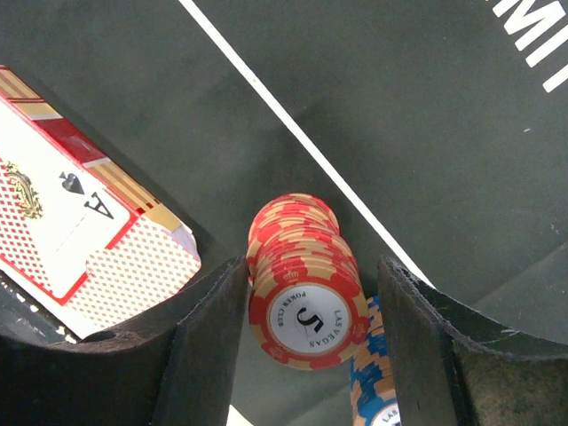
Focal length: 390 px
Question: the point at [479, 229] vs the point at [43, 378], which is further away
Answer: point at [479, 229]

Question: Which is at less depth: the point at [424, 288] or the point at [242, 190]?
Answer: point at [424, 288]

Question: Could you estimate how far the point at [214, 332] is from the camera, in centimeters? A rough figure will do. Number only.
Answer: 10

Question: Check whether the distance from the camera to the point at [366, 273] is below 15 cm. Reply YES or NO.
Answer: NO

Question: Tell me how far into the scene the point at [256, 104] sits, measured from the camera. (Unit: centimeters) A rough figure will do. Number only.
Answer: 17

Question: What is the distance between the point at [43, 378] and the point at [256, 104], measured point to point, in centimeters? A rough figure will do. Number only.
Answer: 15

